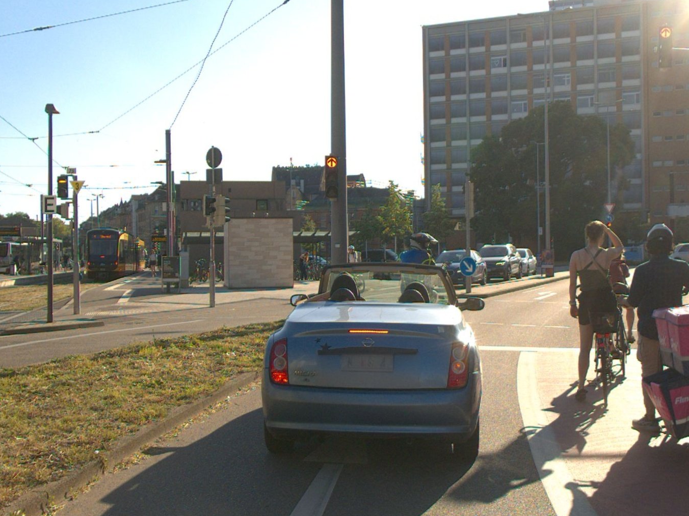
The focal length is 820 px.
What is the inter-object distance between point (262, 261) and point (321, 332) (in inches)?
1140

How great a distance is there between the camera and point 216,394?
8.22 meters

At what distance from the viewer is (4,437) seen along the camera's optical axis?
6357mm

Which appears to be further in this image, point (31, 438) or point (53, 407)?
point (53, 407)

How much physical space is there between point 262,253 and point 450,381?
29249mm

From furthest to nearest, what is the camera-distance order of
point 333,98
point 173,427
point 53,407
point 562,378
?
1. point 333,98
2. point 562,378
3. point 53,407
4. point 173,427

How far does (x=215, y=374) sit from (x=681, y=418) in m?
5.24

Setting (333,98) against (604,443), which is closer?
(604,443)

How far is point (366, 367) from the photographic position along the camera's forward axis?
19.3ft

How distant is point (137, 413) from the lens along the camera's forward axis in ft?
23.2

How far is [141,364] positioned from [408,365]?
16.8 ft

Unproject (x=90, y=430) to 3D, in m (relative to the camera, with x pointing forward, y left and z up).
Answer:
(6.54, 2.00, -1.29)

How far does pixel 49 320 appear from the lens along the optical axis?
20.4 metres

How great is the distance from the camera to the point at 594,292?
856 centimetres

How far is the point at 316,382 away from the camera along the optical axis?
5.80m

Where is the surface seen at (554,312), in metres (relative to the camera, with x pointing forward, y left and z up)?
(20.07, -5.14, -1.28)

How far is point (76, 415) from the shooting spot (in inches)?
281

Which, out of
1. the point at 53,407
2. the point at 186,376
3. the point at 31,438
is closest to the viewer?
the point at 31,438

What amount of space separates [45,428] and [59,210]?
12.5 meters

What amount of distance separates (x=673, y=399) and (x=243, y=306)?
19.6m

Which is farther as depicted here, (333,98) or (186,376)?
(333,98)

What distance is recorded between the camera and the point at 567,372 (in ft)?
34.7

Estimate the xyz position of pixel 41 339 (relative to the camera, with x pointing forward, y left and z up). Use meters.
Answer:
(15.43, 5.63, -1.45)
